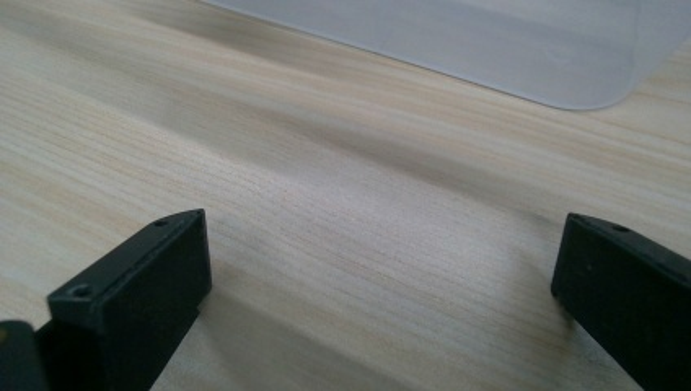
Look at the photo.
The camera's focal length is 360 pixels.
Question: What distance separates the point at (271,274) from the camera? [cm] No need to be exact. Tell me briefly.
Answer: I'd estimate 10 centimetres.

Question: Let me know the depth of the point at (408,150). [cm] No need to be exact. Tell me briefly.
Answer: I'd estimate 12 centimetres.

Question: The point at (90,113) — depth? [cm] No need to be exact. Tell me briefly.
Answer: Estimated at 13 centimetres.

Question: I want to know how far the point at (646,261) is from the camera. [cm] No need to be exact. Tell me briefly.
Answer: The point at (646,261) sits about 6 centimetres away.

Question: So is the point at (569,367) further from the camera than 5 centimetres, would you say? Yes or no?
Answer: yes

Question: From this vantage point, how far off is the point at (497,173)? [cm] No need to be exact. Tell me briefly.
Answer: Looks like 12 centimetres.

